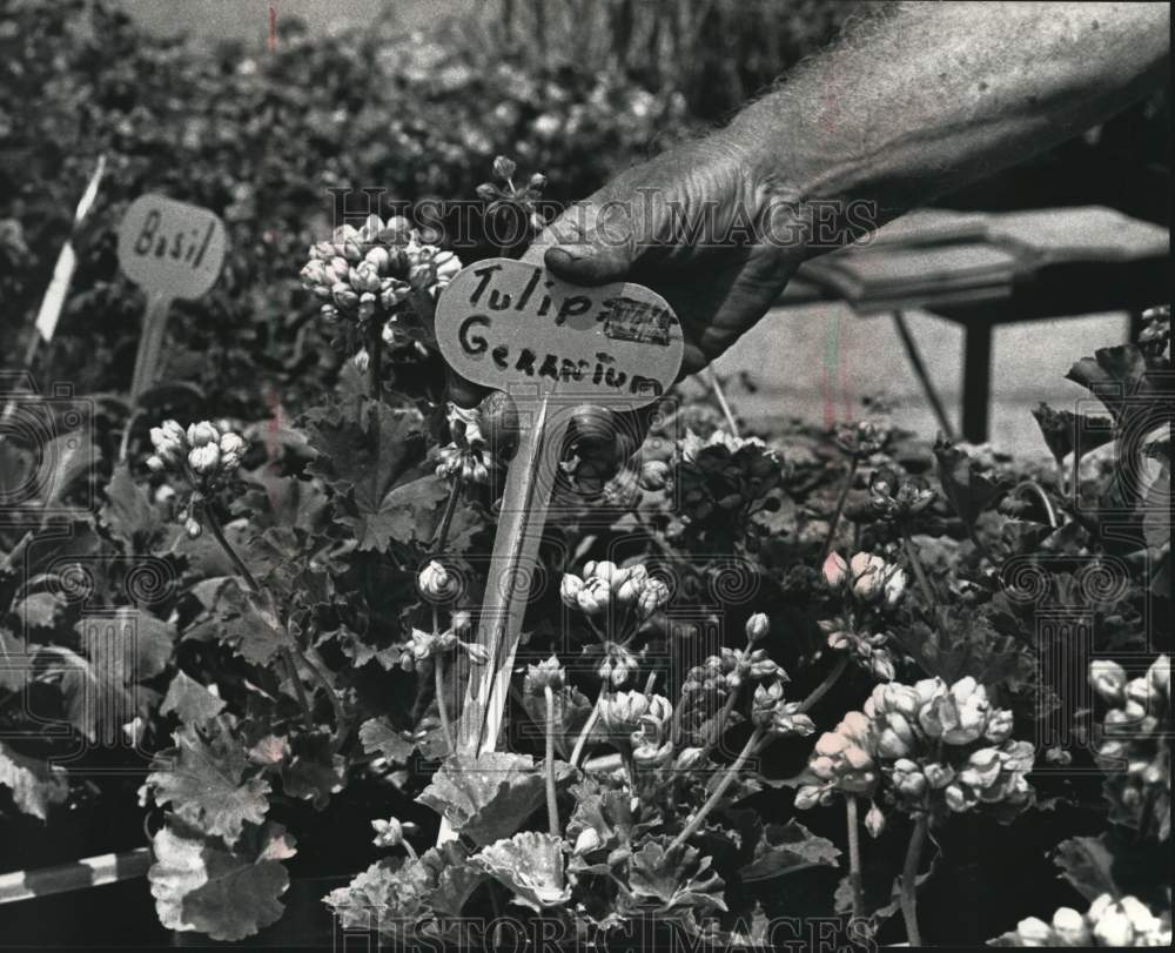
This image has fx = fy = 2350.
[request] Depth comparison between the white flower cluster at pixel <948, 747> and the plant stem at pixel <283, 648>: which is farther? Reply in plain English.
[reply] The plant stem lies farther out.
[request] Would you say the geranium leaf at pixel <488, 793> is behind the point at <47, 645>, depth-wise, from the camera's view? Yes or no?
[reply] no
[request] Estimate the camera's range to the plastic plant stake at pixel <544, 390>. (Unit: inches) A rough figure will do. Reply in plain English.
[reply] It's 31 inches away.
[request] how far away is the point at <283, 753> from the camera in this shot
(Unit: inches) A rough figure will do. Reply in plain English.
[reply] Approximately 33 inches.
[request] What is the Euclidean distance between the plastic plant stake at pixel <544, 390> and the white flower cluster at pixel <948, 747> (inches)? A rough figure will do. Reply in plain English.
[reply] About 7 inches apart.
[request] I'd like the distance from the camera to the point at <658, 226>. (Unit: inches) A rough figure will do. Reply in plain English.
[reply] About 32 inches from the camera.
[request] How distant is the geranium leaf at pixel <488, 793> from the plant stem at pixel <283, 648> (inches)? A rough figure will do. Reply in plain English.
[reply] Estimated: 5 inches.
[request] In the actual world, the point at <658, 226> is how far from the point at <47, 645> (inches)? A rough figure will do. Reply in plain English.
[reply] The distance is about 12 inches.
